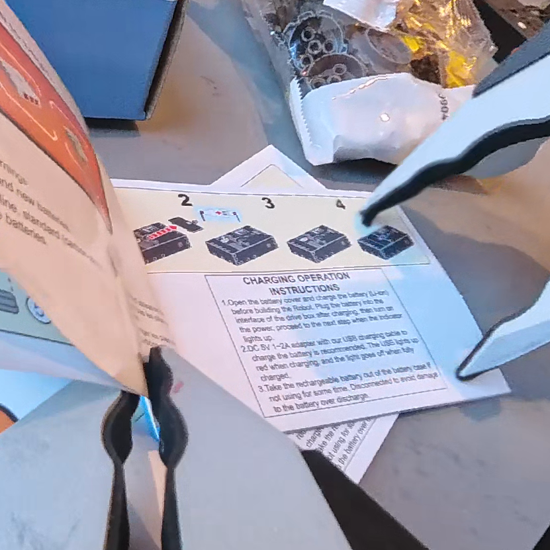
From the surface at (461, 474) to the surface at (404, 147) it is 0.183 m.
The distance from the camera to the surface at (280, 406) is 0.204 m.
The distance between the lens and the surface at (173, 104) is 0.312 m.
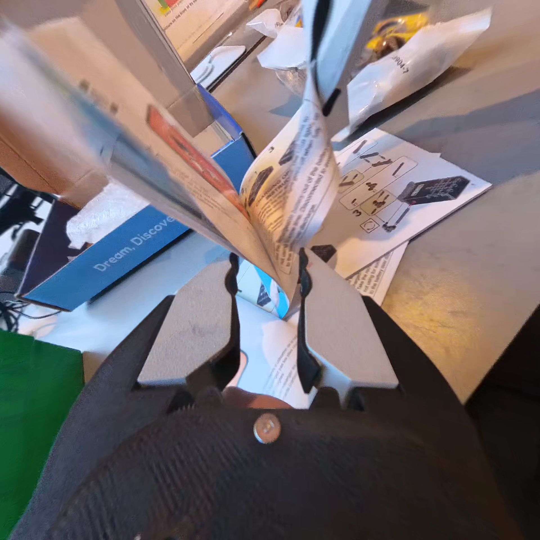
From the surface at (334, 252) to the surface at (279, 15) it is 0.478 m.
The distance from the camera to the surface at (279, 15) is 0.397 m.
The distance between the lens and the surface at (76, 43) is 0.074 m.
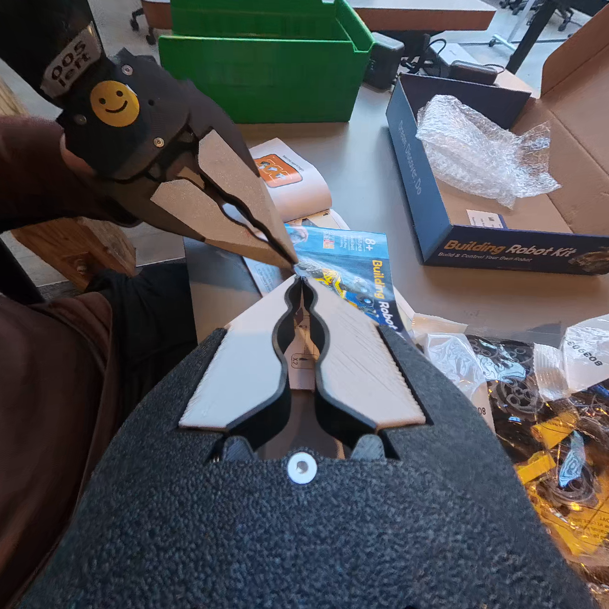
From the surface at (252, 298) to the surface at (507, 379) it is 0.228 m.
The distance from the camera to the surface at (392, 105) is 0.409 m.
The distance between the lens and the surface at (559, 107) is 0.384 m.
